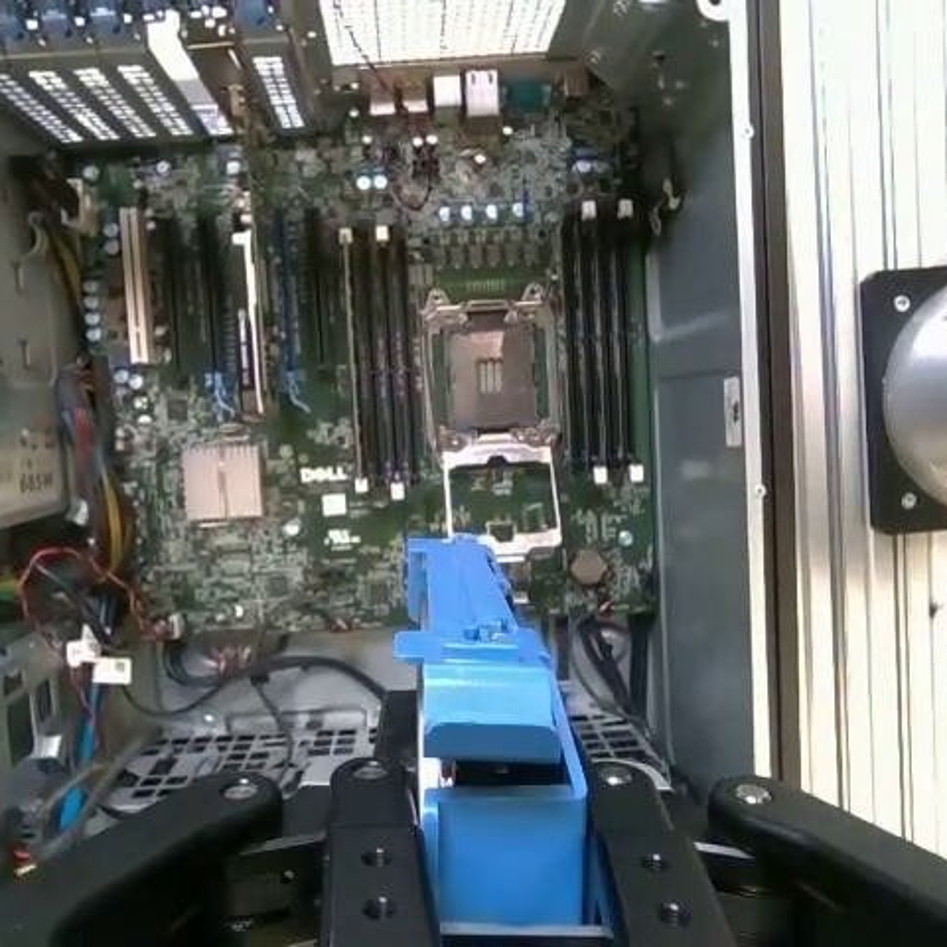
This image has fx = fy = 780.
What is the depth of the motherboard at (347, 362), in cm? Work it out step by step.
True size ≈ 31.2 cm
Edges: (109, 378), (646, 344)
Size in the image = √((646 − 109)² + (378 − 344)²) = 538 px
Depth = focal length × true size / size in the image = 780 × 31.2 / 538 = 45.2 cm
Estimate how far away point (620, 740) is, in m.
0.438
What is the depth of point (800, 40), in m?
0.461
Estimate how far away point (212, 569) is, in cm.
46.6
